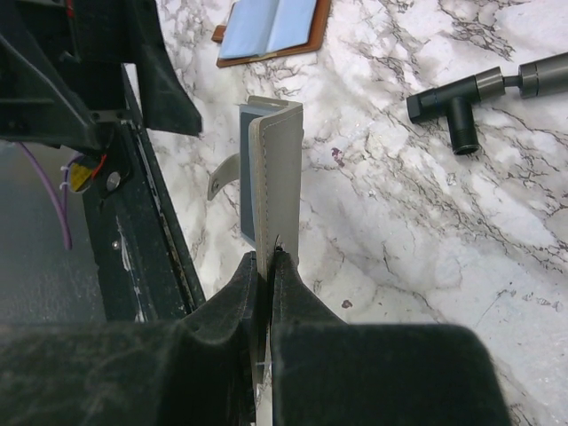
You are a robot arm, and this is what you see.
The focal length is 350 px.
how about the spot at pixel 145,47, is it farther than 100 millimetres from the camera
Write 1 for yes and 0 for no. 1
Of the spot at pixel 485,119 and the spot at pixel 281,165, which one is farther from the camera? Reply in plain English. I think the spot at pixel 485,119.
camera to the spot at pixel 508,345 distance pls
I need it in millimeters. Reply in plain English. Approximately 248 millimetres.
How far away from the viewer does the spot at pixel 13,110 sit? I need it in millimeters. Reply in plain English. That's 213 millimetres.
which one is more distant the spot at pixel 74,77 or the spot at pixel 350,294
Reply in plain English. The spot at pixel 350,294.
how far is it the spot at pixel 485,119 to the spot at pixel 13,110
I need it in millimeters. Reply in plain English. It comes to 350 millimetres.
